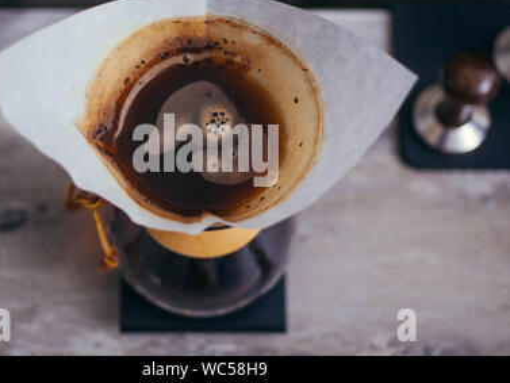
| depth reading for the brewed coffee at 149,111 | 515 mm |
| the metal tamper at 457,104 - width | 51 mm |
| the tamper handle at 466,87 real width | 35 mm |
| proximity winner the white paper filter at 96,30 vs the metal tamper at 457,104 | The white paper filter |
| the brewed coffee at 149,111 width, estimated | 92 mm |
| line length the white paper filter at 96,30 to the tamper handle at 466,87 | 253 mm |
